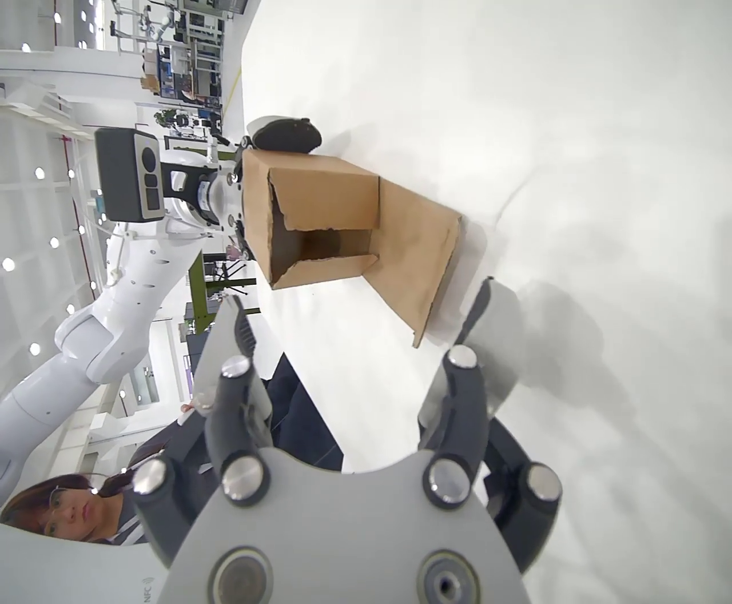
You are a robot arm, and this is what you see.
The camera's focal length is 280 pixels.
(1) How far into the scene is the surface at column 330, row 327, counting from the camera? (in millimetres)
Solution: Roughly 320 millimetres
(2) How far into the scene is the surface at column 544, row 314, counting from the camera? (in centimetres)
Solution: Roughly 10.5 centimetres
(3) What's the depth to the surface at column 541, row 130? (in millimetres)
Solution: Roughly 96 millimetres
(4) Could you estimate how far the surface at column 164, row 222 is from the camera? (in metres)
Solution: Roughly 0.332 metres
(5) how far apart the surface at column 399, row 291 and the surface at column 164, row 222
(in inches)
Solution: Roughly 12.4 inches
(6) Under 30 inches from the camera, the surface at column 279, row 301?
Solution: Yes
